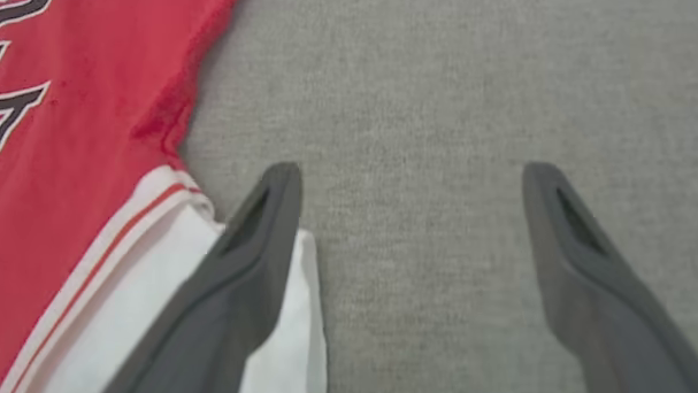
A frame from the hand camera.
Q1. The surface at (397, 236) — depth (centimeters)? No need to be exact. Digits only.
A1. 18

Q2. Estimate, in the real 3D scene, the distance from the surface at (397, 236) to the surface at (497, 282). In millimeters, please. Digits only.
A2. 35

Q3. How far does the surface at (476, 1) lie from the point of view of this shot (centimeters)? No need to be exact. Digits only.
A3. 23

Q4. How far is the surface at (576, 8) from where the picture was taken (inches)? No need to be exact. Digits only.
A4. 9

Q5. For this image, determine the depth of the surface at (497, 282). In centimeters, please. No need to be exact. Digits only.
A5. 17

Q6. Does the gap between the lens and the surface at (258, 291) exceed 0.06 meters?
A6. Yep

